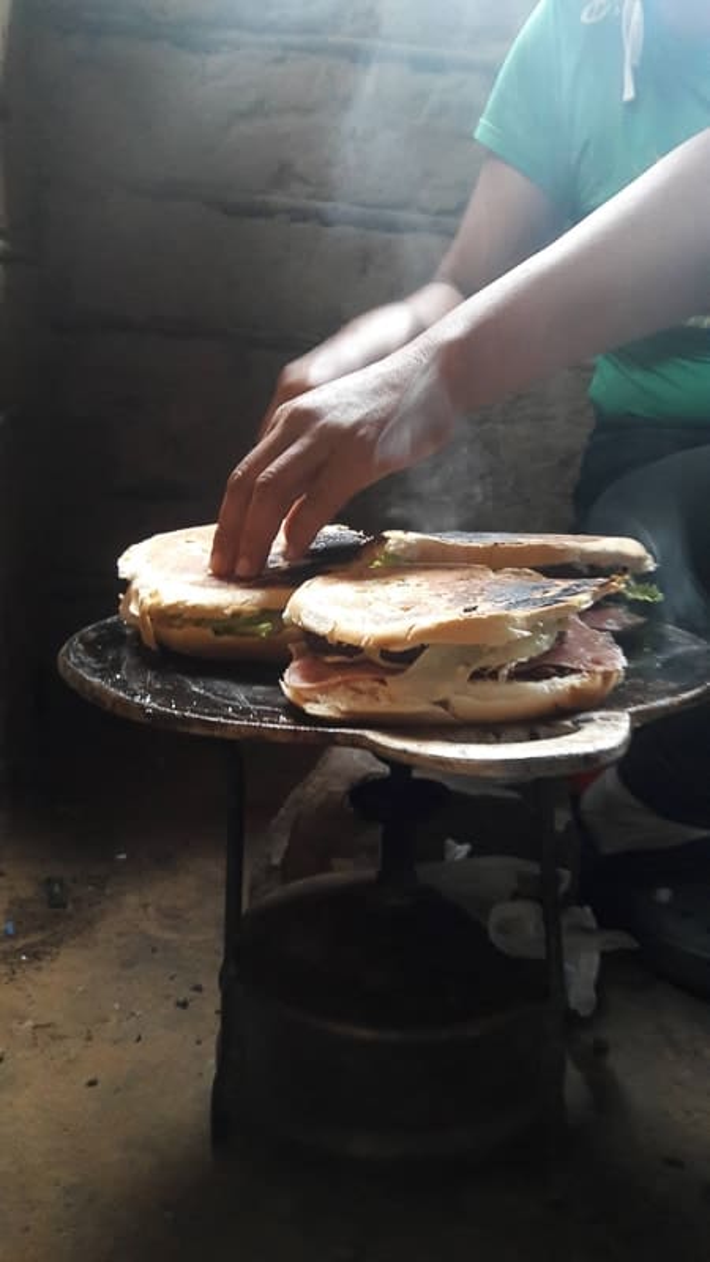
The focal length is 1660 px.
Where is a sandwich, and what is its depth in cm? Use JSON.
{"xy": [448, 644], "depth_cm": 90.1}
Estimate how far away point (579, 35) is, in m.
1.328
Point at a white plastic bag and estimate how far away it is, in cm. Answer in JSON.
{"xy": [575, 939], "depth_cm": 128.7}
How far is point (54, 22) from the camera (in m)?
1.528
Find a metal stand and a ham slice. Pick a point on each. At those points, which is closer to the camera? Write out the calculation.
Metal stand: pixel (388, 888), depth ≈ 108.4 cm
Ham slice: pixel (332, 672), depth ≈ 91.6 cm
Compare the depths: 91.6 < 108.4
Closer: ham slice
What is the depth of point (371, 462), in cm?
101.3
